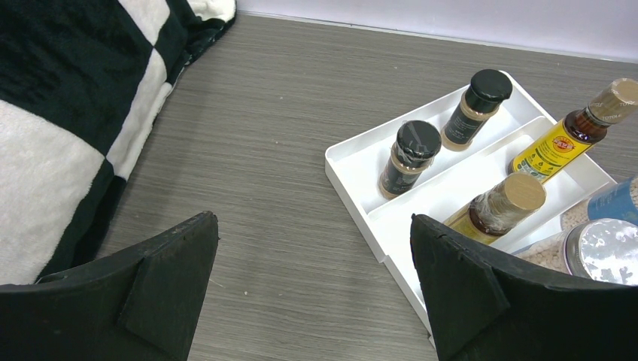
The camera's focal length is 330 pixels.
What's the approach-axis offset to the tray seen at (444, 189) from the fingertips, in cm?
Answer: The remaining forward travel before the fingers are even with the tray seen at (444, 189) is 15.9 centimetres.
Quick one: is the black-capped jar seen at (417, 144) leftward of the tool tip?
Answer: no
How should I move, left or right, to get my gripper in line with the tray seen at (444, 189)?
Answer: Measured against the claw, the tray seen at (444, 189) lies right.
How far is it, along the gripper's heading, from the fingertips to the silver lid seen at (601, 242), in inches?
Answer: The gripper's remaining advance to be level with the silver lid seen at (601, 242) is 0.8 inches.
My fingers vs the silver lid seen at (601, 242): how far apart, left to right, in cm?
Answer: Laterally, the silver lid seen at (601, 242) lies away from the gripper tips by 18.5 centimetres right.
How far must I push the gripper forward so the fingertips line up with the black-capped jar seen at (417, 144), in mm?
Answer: The forward distance from the fingertips along the approach axis to the black-capped jar seen at (417, 144) is 132 millimetres.
